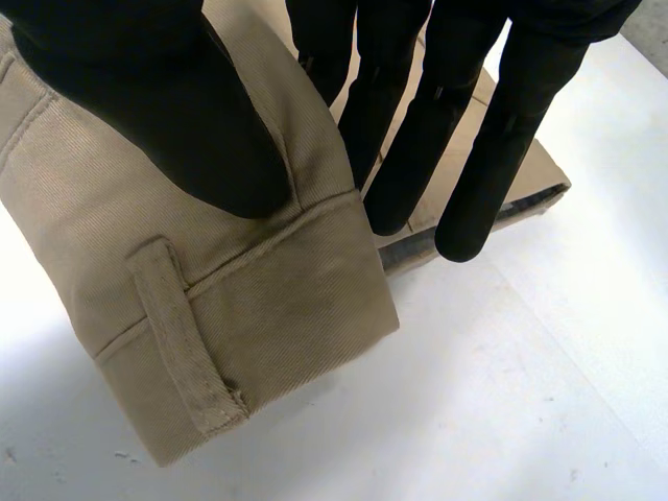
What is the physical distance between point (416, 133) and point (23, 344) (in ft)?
0.480

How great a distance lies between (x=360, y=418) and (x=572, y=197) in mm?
242

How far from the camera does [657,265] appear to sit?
1.001 ft

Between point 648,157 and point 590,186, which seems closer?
point 590,186

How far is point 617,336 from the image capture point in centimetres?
25.0

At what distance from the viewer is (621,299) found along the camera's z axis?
269mm

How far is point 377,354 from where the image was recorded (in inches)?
7.21

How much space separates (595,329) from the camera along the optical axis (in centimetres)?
24.5

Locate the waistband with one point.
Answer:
[241,303]

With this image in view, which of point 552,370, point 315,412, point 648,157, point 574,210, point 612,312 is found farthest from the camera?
point 648,157

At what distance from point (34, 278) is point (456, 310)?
0.605 ft

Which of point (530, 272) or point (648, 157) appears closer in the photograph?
point (530, 272)

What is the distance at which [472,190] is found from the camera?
0.121 meters

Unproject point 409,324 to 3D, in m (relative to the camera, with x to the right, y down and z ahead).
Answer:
(0.038, 0.037, 0.197)

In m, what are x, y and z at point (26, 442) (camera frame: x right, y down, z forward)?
(-0.093, 0.060, 0.124)

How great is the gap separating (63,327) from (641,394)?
0.961ft

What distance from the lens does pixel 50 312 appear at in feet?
0.470

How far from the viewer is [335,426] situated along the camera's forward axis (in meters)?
0.162
